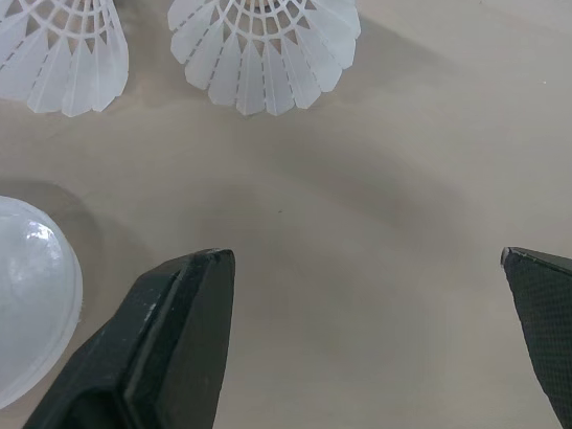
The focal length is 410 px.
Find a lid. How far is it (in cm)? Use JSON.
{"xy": [26, 296], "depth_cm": 10.4}
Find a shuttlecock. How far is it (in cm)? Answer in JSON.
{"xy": [264, 34], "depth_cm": 15.7}
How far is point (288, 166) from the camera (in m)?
0.141
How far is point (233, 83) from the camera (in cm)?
15.0
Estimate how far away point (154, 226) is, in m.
0.125
